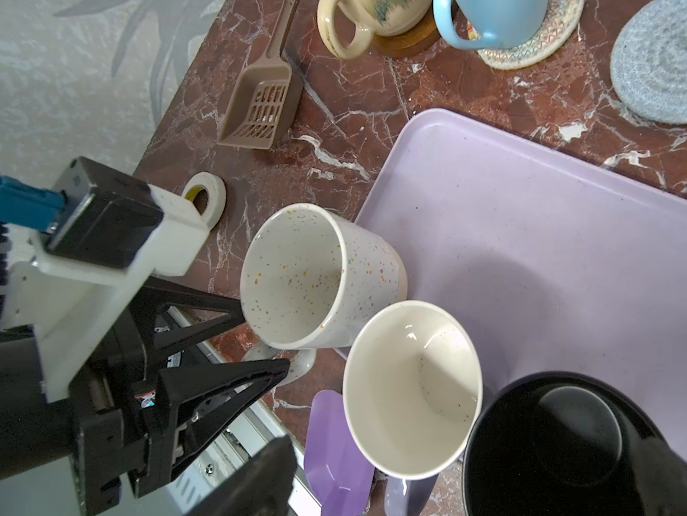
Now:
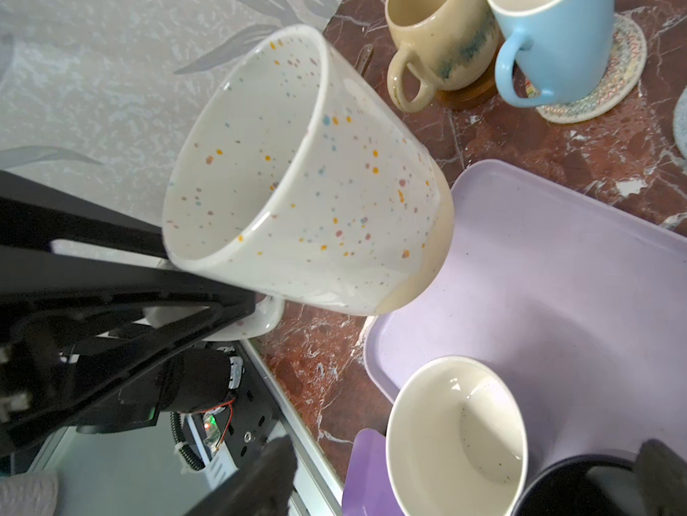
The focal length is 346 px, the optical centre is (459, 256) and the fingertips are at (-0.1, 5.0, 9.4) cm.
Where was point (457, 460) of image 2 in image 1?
[417, 406]
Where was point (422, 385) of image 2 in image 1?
[378, 333]
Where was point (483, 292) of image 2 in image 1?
[434, 244]
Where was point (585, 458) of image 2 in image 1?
[536, 375]
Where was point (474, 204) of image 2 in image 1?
[421, 157]
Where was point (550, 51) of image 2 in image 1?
out of view
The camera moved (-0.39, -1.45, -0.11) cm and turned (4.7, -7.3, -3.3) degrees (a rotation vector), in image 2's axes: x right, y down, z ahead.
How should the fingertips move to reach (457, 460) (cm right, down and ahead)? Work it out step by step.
Match in image 1: (417, 406)
Lens distortion: small, but non-square pixels can throw off triangulation
Depth ≈ 24.9 cm
Right of the camera ≈ -0.2 cm
Down from the camera ≈ 13.7 cm
Offset = (right, down, depth) - fingertips = (-0.2, 13.7, 24.9) - (-0.1, 5.0, 9.4) = (-0.1, 8.7, 15.5) cm
Between the fingers? no
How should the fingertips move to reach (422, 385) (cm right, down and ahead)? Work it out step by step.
Match in image 1: (378, 333)
Lens distortion: small, but non-square pixels can throw off triangulation
Depth ≈ 21.7 cm
Right of the camera ≈ -2.3 cm
Down from the camera ≈ 7.5 cm
Offset = (right, down, depth) - fingertips = (-2.3, 7.5, 21.7) - (-0.1, 5.0, 9.4) = (-2.2, 2.5, 12.3) cm
Between the fingers? no
